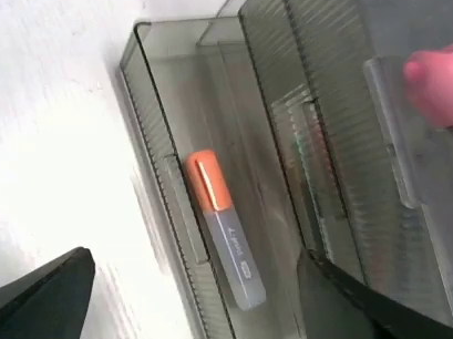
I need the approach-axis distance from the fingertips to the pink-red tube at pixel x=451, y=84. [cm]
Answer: 12.4
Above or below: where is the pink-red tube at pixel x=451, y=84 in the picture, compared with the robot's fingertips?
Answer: above
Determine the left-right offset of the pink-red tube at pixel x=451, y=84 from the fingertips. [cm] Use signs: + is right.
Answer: 13.7
